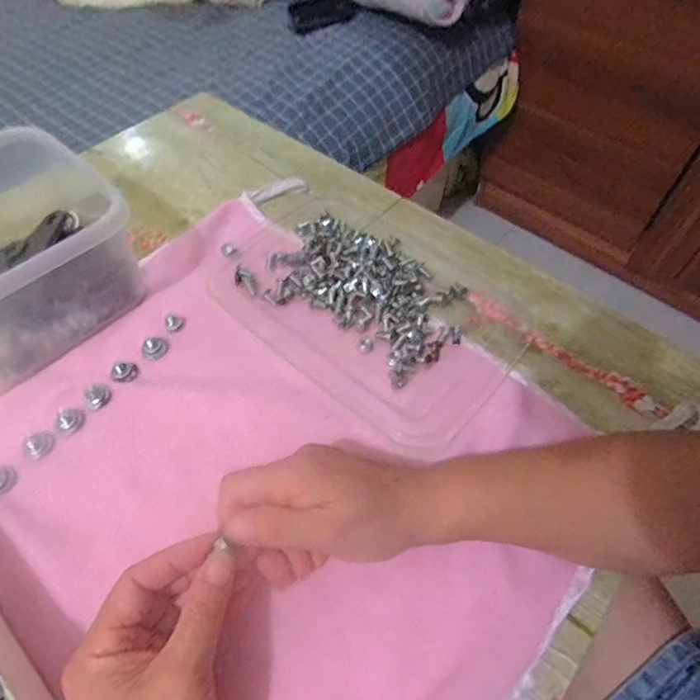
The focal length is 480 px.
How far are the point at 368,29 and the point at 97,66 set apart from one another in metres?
0.462

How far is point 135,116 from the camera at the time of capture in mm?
693

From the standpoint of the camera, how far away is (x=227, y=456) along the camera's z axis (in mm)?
307

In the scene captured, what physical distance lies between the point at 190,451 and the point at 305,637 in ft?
0.424

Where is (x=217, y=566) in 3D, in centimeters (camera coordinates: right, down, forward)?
(-6.5, 10.6, 23.4)

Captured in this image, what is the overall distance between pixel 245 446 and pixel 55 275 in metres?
0.205

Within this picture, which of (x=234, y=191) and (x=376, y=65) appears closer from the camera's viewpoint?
(x=234, y=191)

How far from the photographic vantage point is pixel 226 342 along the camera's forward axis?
0.352 m

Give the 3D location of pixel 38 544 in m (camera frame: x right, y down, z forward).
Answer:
(-0.181, 0.113, 0.279)

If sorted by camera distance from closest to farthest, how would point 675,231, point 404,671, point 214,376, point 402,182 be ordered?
point 404,671 < point 214,376 < point 675,231 < point 402,182

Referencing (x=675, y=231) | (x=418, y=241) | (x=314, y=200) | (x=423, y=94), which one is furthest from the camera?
(x=423, y=94)

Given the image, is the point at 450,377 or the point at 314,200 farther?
the point at 314,200

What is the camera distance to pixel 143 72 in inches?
30.83

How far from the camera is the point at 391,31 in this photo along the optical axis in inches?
32.09

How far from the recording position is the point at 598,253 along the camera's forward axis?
63.27 inches

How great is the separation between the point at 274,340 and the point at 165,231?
16.9 cm

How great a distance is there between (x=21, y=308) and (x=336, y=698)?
1.107 ft

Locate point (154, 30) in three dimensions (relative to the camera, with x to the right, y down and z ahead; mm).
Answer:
(-357, -585, 877)

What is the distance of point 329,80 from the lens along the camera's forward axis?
0.750m

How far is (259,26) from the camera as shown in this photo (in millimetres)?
859

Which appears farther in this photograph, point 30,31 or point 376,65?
point 30,31

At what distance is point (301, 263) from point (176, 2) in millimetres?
860

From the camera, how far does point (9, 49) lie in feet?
2.857
